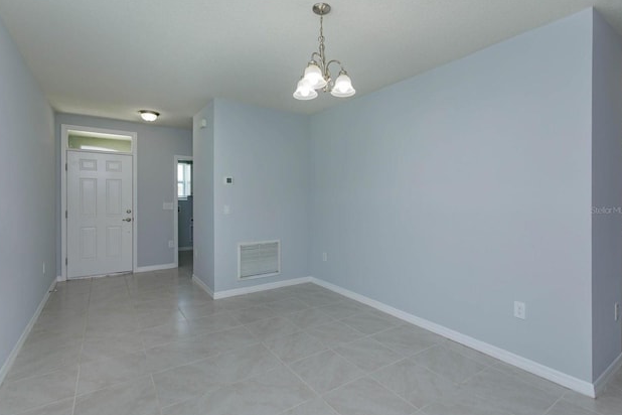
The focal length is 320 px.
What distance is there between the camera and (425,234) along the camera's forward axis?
123 inches

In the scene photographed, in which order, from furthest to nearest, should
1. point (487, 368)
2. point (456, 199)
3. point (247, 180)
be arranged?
point (247, 180) → point (456, 199) → point (487, 368)

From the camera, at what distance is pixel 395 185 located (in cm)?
342

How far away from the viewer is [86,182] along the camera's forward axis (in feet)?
16.2

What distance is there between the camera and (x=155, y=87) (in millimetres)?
3531

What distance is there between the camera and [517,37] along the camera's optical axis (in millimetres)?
2420

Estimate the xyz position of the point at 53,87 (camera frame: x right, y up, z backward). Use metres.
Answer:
(-2.85, 1.33, -3.55)

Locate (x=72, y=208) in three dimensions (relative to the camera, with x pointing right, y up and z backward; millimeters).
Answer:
(-3611, -9, -4839)

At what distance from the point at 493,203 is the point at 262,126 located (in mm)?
2962

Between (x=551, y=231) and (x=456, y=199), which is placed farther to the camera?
(x=456, y=199)

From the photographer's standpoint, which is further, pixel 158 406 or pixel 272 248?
pixel 272 248

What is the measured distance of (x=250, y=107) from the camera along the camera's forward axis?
4.25 m

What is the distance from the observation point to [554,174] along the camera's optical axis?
2.23 m

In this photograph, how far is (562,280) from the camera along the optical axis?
2209 mm

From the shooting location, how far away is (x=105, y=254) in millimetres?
5095

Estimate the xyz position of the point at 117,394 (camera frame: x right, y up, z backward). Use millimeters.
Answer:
(-1237, -1191, -2031)

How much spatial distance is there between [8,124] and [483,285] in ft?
12.7

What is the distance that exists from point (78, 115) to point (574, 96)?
592 centimetres

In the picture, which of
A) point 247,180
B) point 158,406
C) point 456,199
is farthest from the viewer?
point 247,180

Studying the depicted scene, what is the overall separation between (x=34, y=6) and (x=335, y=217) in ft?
11.1

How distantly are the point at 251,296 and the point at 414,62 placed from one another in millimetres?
3196

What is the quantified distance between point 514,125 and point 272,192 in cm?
293
